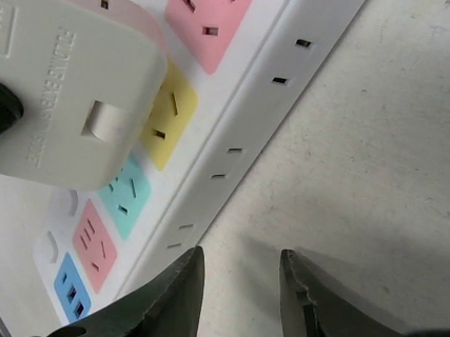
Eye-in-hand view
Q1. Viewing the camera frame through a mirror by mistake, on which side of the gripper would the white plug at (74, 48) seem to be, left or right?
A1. Right

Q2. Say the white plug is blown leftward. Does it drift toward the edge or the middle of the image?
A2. The edge

